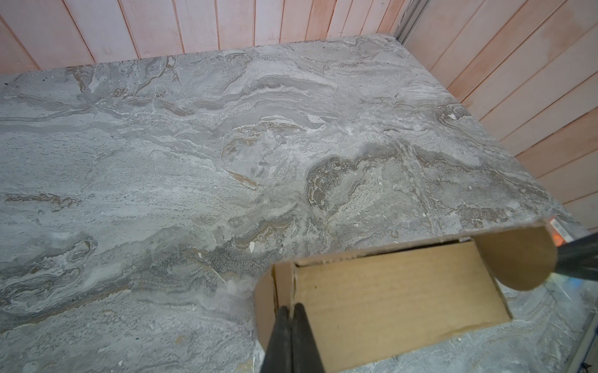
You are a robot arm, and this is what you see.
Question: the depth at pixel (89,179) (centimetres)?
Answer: 26.1 cm from the camera.

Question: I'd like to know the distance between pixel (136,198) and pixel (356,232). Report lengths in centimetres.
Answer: ~29.5 cm

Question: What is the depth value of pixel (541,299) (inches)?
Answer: The camera is 13.6 in from pixel (541,299).

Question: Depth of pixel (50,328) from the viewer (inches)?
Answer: It's roughly 7.5 in from the lens.

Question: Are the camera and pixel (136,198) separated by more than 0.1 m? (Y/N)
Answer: Y.

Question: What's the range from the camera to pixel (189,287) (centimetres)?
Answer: Depth: 23.4 cm.

